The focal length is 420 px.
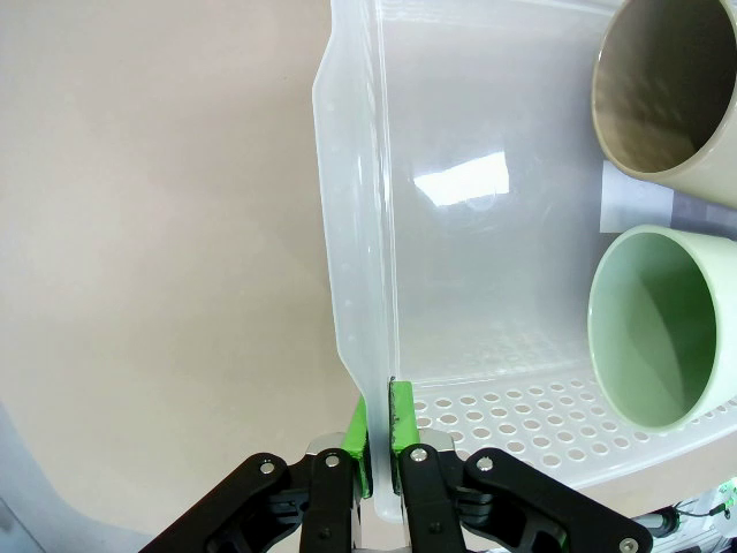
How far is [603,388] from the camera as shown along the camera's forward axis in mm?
165

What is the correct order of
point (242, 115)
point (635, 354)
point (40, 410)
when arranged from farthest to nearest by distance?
point (40, 410) → point (242, 115) → point (635, 354)

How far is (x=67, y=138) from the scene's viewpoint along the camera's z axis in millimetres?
202

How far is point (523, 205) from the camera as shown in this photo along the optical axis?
19.3 centimetres

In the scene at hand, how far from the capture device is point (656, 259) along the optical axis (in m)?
0.155

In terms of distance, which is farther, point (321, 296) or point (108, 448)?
point (108, 448)

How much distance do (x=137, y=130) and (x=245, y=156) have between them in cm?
7.0

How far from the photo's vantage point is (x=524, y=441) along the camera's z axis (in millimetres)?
161

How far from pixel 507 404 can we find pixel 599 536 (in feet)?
0.394

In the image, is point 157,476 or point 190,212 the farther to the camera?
point 157,476

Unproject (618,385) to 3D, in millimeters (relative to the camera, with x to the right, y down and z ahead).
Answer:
(117, 48, 166)

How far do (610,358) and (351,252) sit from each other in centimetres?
14.4

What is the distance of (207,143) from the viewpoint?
200mm

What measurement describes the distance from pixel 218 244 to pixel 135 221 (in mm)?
57

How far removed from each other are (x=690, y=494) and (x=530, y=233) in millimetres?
331

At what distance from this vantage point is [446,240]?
196 millimetres

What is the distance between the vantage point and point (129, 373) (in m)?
0.261

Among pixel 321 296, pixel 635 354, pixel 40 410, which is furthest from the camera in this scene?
pixel 40 410

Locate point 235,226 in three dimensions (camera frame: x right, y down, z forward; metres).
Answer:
(-0.071, -0.030, 0.216)

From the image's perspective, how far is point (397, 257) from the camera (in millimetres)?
200

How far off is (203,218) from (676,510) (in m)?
0.720

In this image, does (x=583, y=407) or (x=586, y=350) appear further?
(x=586, y=350)

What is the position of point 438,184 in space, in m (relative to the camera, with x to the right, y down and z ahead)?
(0.032, -0.045, 0.186)
